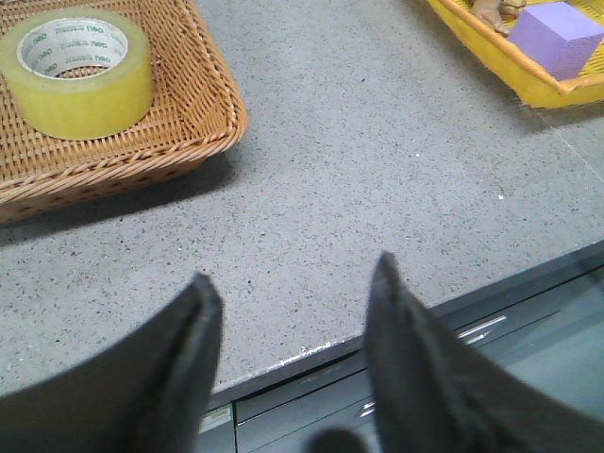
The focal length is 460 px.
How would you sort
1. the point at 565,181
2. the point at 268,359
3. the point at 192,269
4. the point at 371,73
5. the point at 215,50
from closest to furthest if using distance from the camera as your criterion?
1. the point at 268,359
2. the point at 192,269
3. the point at 215,50
4. the point at 565,181
5. the point at 371,73

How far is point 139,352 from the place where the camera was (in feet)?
0.262

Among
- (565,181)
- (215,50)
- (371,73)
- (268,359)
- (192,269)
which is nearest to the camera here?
(268,359)

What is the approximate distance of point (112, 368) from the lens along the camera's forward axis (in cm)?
7.5

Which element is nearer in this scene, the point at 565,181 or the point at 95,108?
the point at 95,108

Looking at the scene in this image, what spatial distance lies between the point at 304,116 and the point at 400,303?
0.364 m

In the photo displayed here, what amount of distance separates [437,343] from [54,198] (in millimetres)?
300

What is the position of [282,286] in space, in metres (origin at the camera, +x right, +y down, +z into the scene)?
(-0.015, 0.059, 0.339)

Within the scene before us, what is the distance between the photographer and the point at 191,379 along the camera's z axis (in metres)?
0.089

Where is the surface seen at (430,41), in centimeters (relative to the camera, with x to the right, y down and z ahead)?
(14.7, -19.0, 53.7)

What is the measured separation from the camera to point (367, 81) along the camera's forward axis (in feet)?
1.595

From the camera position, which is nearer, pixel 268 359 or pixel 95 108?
pixel 268 359

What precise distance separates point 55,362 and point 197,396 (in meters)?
0.248

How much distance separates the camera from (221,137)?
0.331 metres

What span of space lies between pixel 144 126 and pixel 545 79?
0.343 metres

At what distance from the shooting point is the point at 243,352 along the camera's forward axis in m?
0.308

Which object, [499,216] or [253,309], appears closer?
[253,309]

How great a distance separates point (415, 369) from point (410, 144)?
369 millimetres

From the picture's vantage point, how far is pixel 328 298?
1.104ft

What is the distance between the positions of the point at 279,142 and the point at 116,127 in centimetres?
13.8

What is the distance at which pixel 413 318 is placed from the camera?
0.307 ft

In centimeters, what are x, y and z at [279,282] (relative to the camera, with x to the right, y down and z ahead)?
(-1.7, 5.7, 34.0)

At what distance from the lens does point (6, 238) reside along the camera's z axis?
0.340 metres
